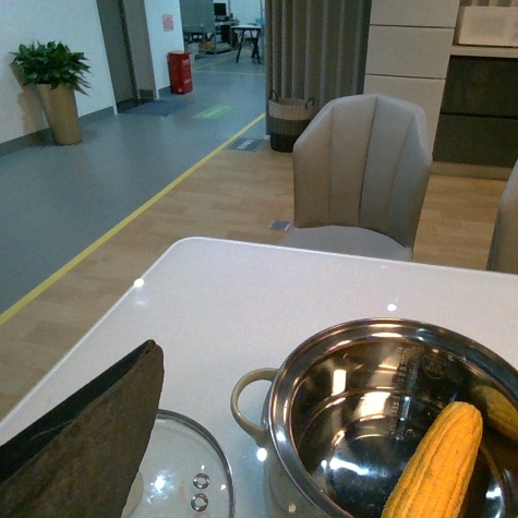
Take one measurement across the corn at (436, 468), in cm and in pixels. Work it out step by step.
Real span ≈ 4.6 cm
Edge pixels: (412, 456), (468, 484)
Span in the image = √((468 - 412)² + (484 - 456)²) = 63 px
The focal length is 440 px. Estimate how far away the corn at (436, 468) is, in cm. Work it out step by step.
Depth = focal length · real span / span in the image = 440 · 4.6 / 63 = 32.1 cm
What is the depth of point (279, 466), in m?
0.325
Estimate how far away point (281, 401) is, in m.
0.367
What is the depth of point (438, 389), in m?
0.436
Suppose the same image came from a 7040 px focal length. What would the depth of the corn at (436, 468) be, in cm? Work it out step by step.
Depth = focal length · real span / span in the image = 7040 · 4.6 / 63 = 514.0 cm
